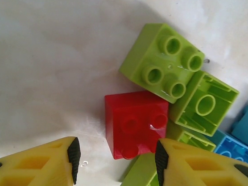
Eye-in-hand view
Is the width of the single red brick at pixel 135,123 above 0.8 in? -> Yep
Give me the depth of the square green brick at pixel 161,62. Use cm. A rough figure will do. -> 9 cm
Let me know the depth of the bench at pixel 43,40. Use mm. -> 86 mm
